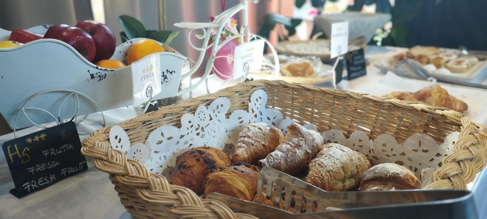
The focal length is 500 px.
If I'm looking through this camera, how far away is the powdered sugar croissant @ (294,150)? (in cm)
60.1 centimeters

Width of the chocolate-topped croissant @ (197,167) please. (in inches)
1.8 inches

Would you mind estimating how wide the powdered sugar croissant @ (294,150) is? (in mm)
47 millimeters

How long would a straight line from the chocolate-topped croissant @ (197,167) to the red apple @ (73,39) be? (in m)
0.230 meters

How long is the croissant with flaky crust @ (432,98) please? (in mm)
139 millimeters

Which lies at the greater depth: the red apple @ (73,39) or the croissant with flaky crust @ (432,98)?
The croissant with flaky crust

